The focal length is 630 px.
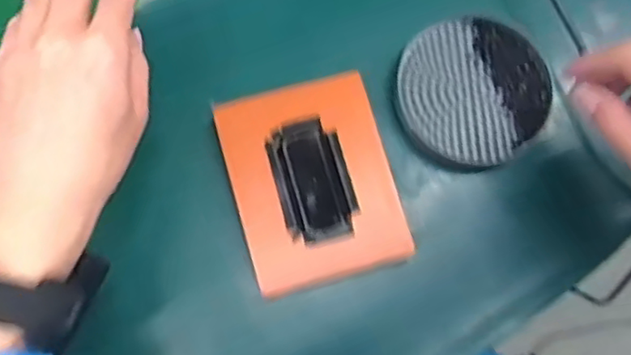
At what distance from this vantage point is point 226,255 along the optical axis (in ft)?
1.509

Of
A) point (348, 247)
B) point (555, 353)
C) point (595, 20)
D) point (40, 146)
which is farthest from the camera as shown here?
point (555, 353)

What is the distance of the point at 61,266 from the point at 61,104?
0.080 meters

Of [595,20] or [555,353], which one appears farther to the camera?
[555,353]

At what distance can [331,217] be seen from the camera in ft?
1.451

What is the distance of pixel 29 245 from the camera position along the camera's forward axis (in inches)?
11.62

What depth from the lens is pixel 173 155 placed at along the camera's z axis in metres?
0.455

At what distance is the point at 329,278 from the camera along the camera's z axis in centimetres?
42.4

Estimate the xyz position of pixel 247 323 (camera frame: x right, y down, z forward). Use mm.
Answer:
(-50, 109, 461)

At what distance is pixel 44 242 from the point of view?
11.79 inches

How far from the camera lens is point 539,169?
1.621 ft

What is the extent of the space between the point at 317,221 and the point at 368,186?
0.142 ft

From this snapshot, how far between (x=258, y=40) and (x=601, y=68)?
0.240 m

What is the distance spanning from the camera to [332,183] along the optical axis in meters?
0.444

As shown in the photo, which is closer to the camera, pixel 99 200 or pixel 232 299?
pixel 99 200

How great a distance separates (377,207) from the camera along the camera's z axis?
435 mm

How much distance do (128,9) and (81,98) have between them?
0.065 metres

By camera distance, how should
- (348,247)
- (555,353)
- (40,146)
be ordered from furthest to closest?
(555,353) > (348,247) > (40,146)

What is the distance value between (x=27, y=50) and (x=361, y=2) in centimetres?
26.2

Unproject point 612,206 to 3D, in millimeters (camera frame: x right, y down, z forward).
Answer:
(223, 22, 470)

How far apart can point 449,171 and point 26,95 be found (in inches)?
11.36

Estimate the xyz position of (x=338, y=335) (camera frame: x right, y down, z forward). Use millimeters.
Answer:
(17, 117, 460)
